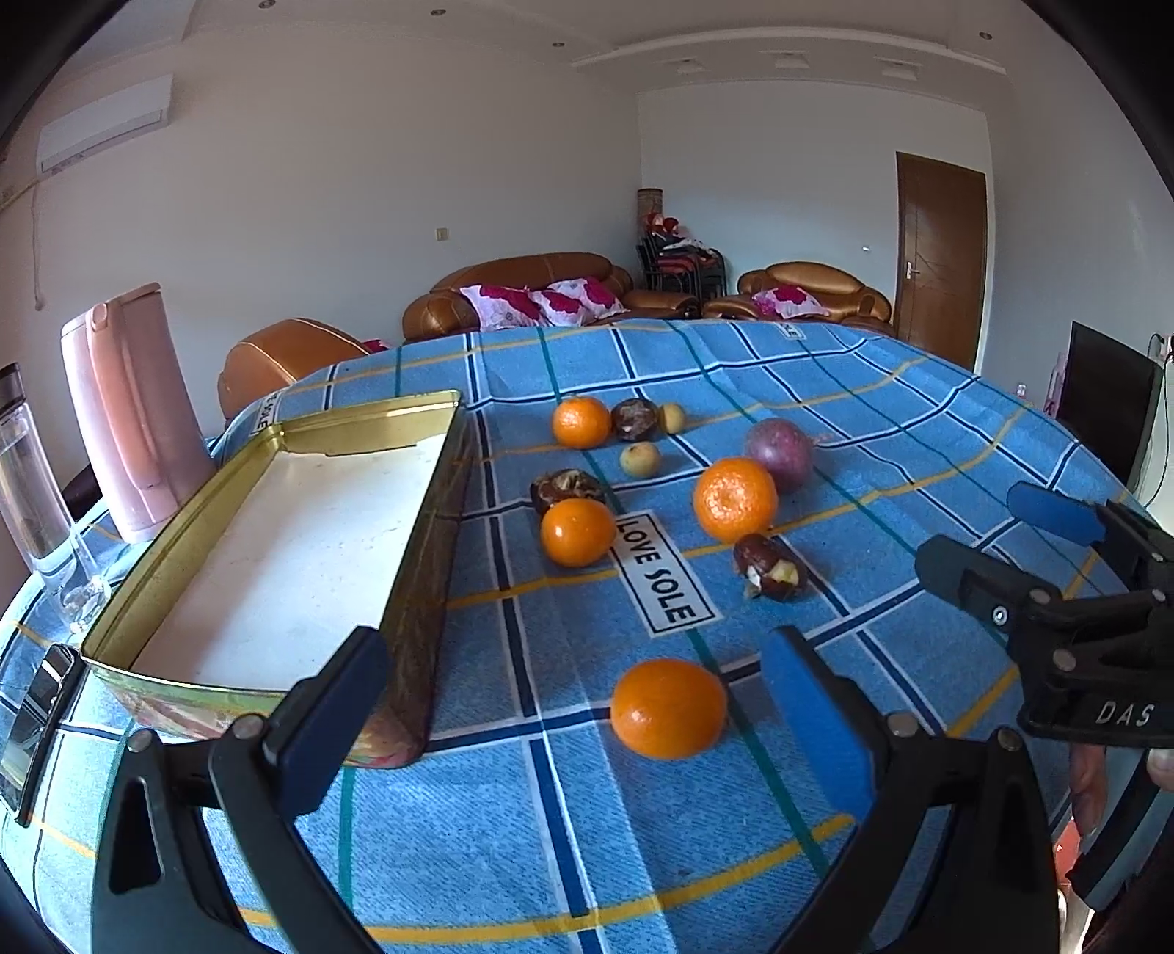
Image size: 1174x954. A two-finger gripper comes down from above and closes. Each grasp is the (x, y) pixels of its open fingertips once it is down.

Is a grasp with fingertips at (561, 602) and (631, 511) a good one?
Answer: Yes

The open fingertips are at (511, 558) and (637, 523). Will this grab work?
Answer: Yes

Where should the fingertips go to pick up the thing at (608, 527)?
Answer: [[506, 567], [646, 523]]

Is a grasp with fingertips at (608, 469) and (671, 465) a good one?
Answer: Yes

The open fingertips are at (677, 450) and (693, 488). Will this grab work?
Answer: No

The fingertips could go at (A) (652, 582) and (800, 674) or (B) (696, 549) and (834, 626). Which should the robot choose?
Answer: B

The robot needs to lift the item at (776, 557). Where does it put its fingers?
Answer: [[687, 564], [836, 604]]

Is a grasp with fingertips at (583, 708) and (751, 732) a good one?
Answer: Yes

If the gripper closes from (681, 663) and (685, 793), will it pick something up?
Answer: Yes

